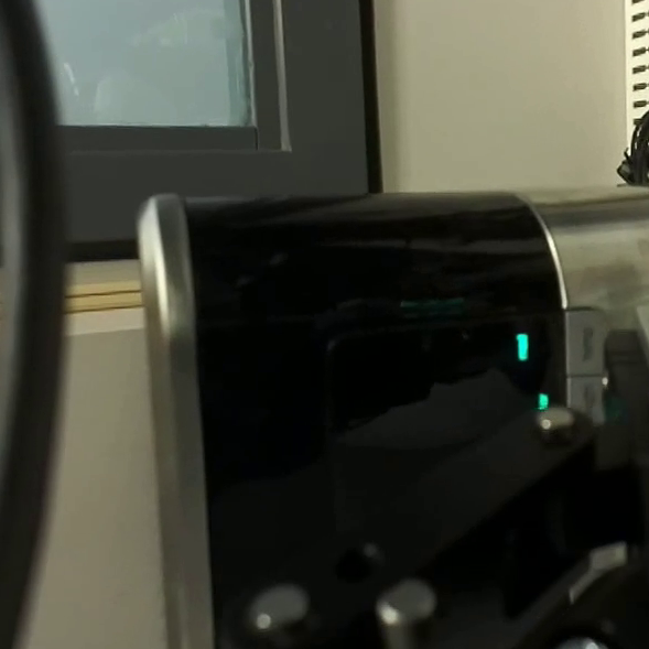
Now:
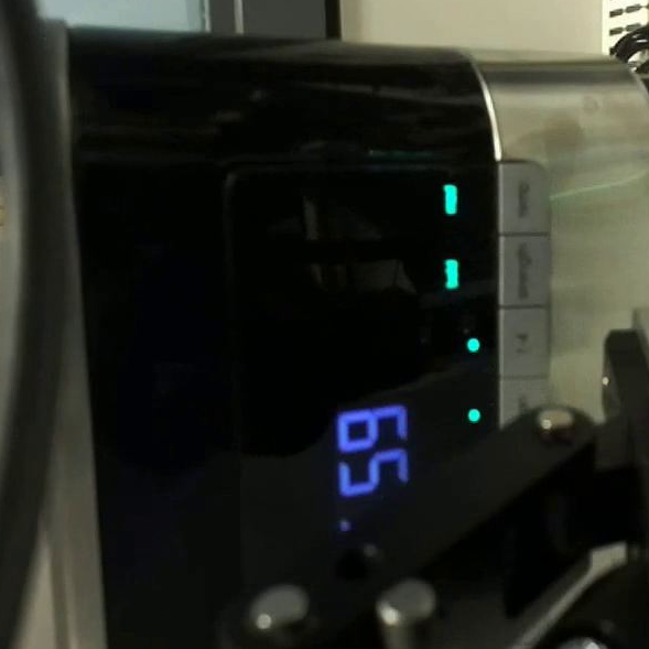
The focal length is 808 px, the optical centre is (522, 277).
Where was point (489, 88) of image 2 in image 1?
[551, 232]
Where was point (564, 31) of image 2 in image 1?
[589, 105]
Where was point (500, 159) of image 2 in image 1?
[567, 306]
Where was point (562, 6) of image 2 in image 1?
[586, 83]
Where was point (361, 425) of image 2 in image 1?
hidden
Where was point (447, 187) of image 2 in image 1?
[519, 336]
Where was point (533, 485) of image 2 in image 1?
on the gripper
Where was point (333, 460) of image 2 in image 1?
hidden
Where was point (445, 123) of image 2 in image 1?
[511, 271]
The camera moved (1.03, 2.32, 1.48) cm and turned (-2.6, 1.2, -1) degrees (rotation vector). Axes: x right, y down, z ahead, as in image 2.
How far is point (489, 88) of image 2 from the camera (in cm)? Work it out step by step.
In image 1: (551, 232)
Lens distortion: small
With the camera's turn undone = (551, 232) rotated by (2.6, -1.2, 1) degrees = (535, 196)
Shift in y = 196 − 88 = 108 px
Pixels from centre = 196 − 277 = -81 px
Depth = (focal length × move down − pixels from centre × move ahead) / shift = (808 × 2.32 − (-81) × 1.48) / 108 = (1874.56 − (-119.88)) / 108 = 1994.44 / 108 = 18.5 cm
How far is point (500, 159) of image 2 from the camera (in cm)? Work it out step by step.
In image 1: (567, 306)
Lens distortion: small
With the camera's turn undone = (567, 306) rotated by (2.6, -1.2, 1) degrees = (550, 270)
Shift in y = 270 − 159 = 111 px
Pixels from centre = 270 − 277 = -7 px
Depth = (focal length × move down − pixels from centre × move ahead) / shift = (808 × 2.32 − (-7) × 1.48) / 111 = (1874.56 − (-10.36)) / 111 = 1884.92 / 111 = 17.0 cm
